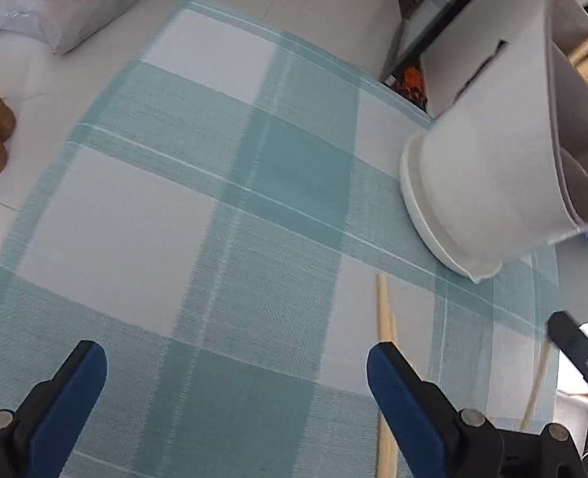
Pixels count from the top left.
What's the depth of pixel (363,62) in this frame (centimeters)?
102 centimeters
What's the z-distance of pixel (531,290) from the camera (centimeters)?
27 centimeters
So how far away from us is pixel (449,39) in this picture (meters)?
0.90 meters
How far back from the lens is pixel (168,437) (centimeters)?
12 centimeters
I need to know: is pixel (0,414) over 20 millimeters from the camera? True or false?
true
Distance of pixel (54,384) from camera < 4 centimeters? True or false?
false
